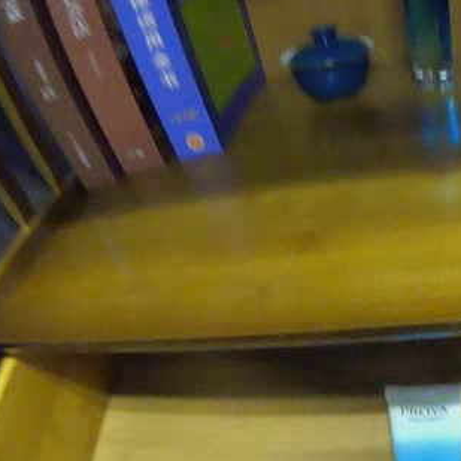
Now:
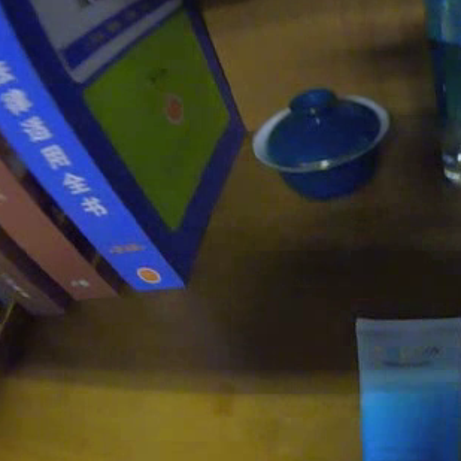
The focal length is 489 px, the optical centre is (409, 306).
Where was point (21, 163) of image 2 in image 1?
[126, 47]
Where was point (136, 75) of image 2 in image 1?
[206, 8]
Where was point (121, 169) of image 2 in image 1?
[195, 60]
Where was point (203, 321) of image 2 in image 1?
[237, 166]
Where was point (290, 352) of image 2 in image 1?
[303, 169]
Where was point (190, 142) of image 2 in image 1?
[232, 65]
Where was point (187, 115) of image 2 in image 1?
[231, 48]
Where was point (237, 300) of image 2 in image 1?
[264, 153]
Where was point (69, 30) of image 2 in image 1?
out of view
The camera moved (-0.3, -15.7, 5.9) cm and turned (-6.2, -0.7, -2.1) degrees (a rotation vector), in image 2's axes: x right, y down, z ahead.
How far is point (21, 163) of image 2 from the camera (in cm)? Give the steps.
In image 1: (126, 47)
Lens distortion: too large to triangulate
Depth ≈ 16.2 cm
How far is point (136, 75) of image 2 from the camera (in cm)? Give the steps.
In image 1: (206, 8)
Lens distortion: too large to triangulate
Depth ≈ 19.0 cm
